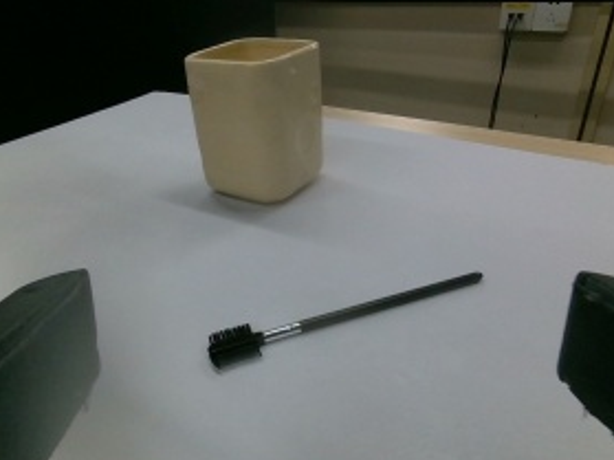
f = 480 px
1. Does the cup located at (254, 75) have a width above 50 millimetres? Answer yes or no.
Yes.
2. Imagine sliding the cup located at (254, 75) to where the dark-handled comb brush located at (236, 342) is: how far left/right, up/down and forward/back does it go, by the camera's axes? I need it in millimetres.
left by 5 / down by 165 / back by 72
